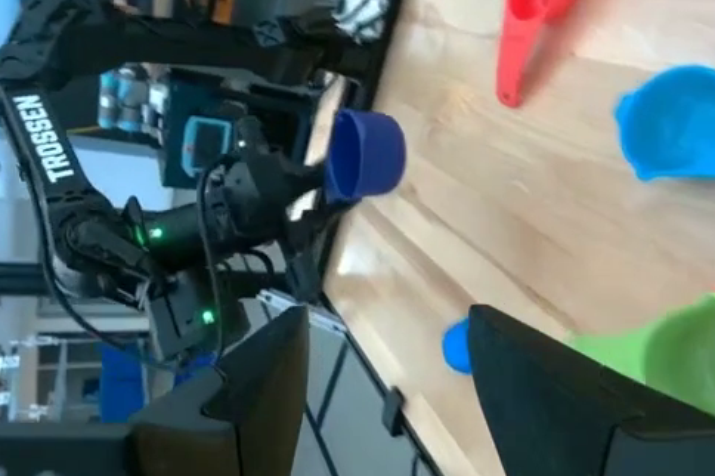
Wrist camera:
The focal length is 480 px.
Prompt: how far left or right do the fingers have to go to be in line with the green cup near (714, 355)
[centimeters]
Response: right: 20.7

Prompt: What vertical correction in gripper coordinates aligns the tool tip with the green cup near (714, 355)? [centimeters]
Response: down: 10.2

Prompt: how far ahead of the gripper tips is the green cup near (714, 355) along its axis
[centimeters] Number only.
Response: 13.9

